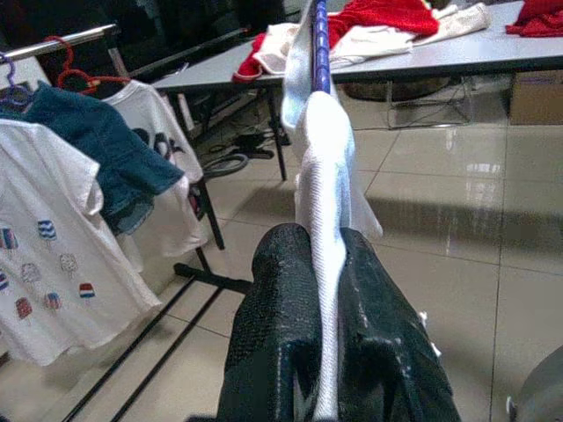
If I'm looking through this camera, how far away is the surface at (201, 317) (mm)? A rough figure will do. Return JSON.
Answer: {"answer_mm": 1200}
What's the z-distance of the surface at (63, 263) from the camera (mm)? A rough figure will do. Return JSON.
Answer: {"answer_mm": 817}
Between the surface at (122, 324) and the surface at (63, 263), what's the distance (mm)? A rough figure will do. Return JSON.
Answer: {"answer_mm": 225}
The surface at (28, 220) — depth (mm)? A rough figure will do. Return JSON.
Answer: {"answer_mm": 755}
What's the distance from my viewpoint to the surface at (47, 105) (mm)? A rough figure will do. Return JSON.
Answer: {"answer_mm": 747}
